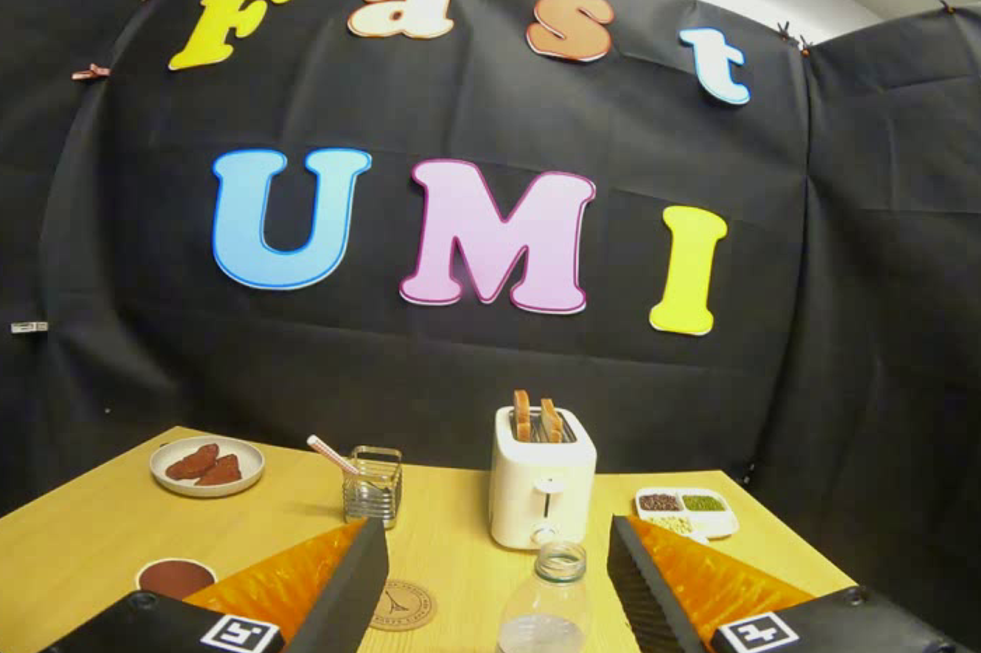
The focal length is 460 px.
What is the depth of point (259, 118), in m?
0.702
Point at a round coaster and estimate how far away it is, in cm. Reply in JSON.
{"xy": [405, 603], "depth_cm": 38.9}
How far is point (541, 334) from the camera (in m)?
0.809
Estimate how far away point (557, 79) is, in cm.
77.1
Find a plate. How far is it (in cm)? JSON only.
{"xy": [168, 456], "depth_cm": 57.4}
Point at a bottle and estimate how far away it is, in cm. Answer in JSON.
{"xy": [543, 634], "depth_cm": 21.5}
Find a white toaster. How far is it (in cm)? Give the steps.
Pixel: (543, 472)
Opposite edges: (491, 476), (592, 482)
Size in pixels = sqrt((592 - 491)**2 + (482 - 476)**2) = 101 px
Physical size ~ 11.8 cm
Distance from the camera = focal length * physical size / size in pixels = 460 * 11.8 / 101 = 53.7 cm
